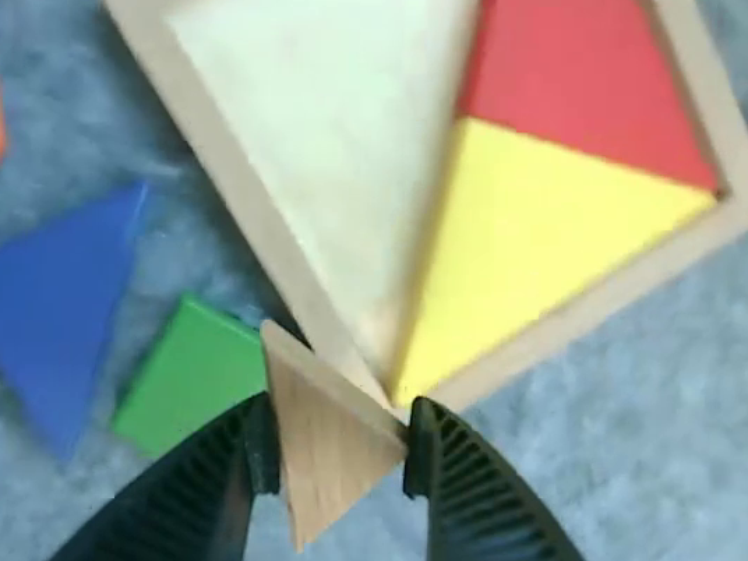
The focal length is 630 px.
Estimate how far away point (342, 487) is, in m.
0.115
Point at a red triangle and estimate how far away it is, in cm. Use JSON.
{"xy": [568, 67], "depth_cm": 14.6}
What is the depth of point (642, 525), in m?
0.176
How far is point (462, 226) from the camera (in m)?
0.146
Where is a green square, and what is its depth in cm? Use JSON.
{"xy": [205, 366], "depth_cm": 14.1}
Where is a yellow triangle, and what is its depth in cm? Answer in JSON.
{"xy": [540, 217], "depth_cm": 14.9}
